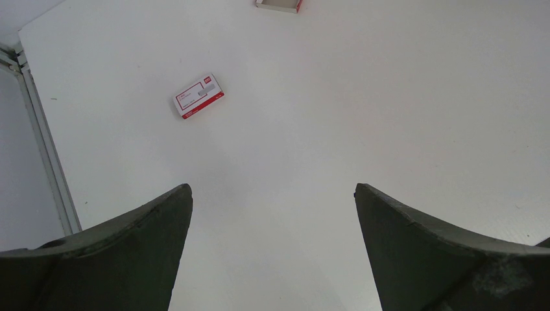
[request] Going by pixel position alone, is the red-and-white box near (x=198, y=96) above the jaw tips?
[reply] Yes.
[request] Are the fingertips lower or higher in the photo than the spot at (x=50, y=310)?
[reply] Higher.
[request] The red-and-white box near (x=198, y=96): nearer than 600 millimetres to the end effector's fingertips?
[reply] Yes.
